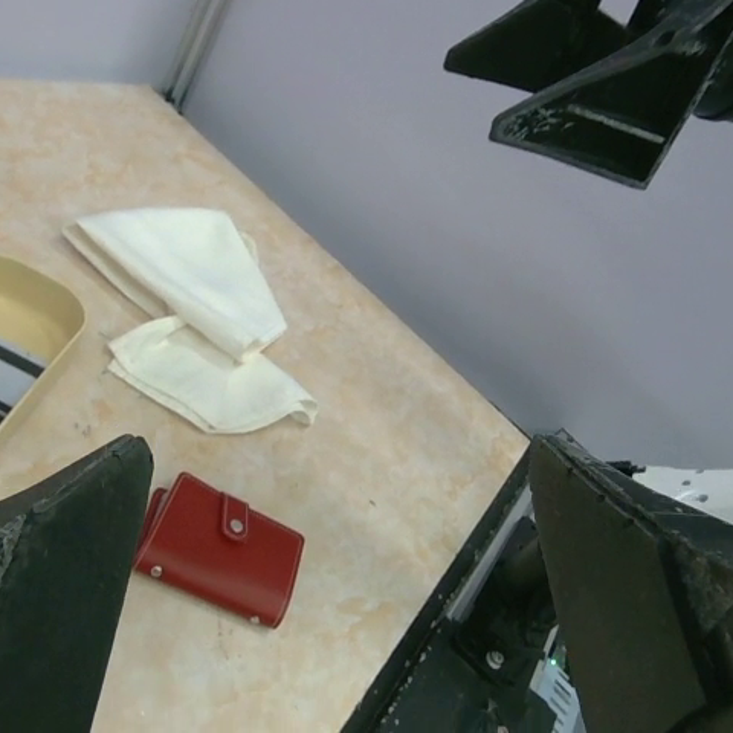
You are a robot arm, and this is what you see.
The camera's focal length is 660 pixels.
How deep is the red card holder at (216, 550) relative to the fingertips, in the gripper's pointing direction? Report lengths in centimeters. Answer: 10.8 cm
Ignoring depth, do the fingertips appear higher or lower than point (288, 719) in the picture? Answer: Higher
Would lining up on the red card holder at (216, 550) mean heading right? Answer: Nope
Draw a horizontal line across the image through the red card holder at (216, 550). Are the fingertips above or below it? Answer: Above
